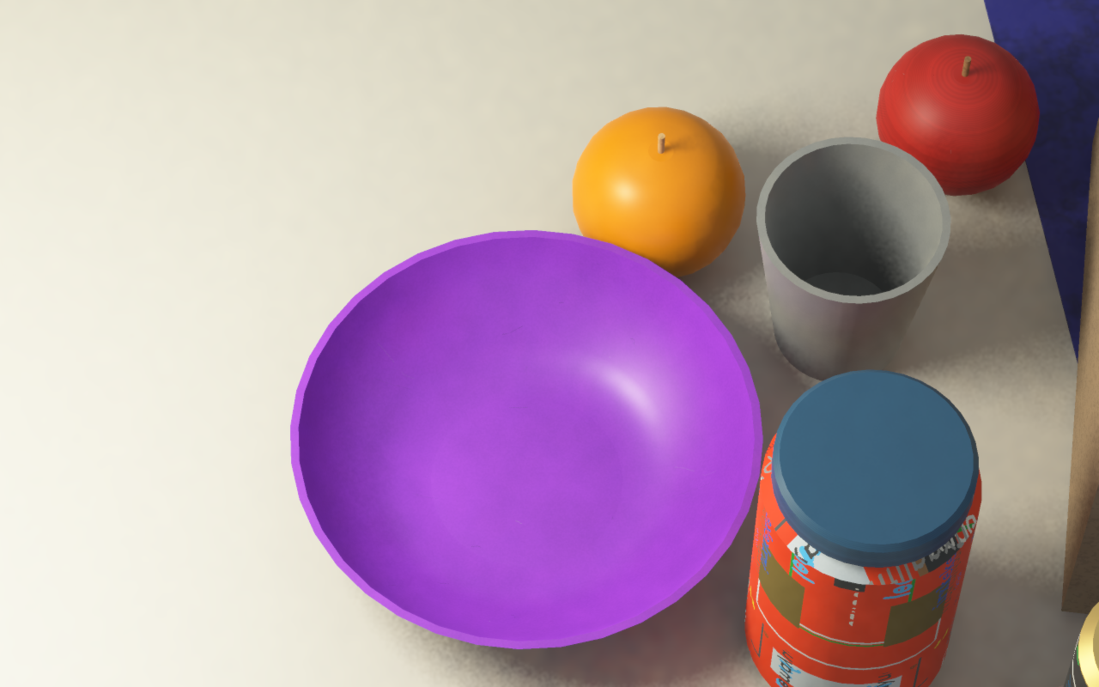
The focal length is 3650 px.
Is the jar located at (862, 534) farther from the camera than the cup located at (848, 246), or is it the other way around? Answer: From the camera's viewpoint, the farther of the jar located at (862, 534) and the cup located at (848, 246) is the cup.
Estimate the camera's range to the surface at (263, 167). Answer: The surface at (263, 167) sits 1.40 meters from the camera.
What depth would a depth sensor at the camera report for the bowl located at (525, 439)? Answer: The bowl located at (525, 439) lies at roughly 1.34 meters from the camera.
Estimate the distance between the camera and the surface at (1090, 477). Answer: The z-distance from the camera to the surface at (1090, 477) is 1.26 meters.
Depth to the surface at (961, 118), please. Answer: The surface at (961, 118) sits 1.35 meters from the camera.
